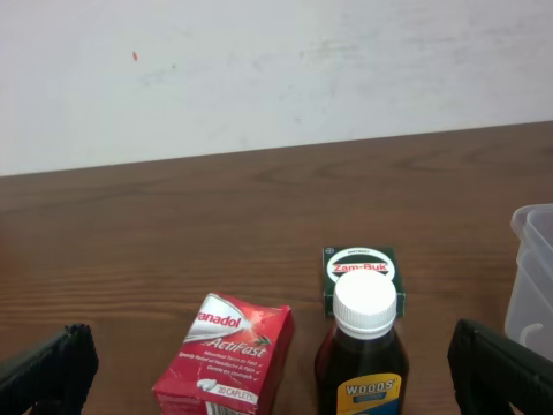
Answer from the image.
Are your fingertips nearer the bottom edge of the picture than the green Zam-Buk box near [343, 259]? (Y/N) Y.
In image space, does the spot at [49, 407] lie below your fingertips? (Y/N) Y.
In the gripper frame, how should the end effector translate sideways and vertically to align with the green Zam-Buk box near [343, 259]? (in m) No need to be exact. 0.07 to the right, 0.11 down
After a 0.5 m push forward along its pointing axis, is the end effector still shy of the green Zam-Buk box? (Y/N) N.
